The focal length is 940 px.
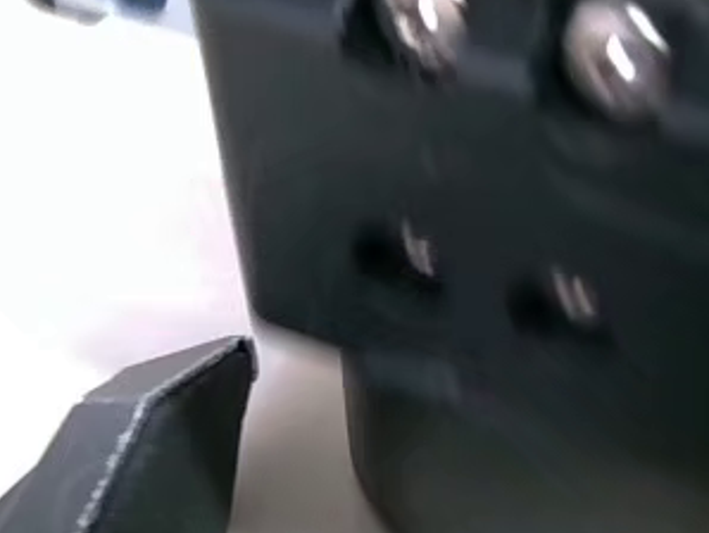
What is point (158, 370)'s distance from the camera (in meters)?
0.084

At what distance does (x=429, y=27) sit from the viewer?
5.7 cm

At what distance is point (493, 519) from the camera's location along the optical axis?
0.084 metres

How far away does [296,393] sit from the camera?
0.367 ft

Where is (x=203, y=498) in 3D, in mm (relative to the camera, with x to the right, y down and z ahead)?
(-13, 20, 85)

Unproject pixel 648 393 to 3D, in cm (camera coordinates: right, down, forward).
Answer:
(2.0, 0.9, 6.2)

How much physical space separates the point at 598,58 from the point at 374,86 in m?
0.013

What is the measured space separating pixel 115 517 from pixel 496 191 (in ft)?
0.116

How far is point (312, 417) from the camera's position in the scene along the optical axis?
11.0 centimetres

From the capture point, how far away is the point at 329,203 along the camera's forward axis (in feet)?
0.209

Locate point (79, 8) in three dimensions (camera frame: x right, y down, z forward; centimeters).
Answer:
(-2.1, -2.0, 7.6)

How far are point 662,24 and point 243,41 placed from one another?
2.5cm

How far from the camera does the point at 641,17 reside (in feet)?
0.169

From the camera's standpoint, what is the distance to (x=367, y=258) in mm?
65

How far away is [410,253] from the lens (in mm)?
63
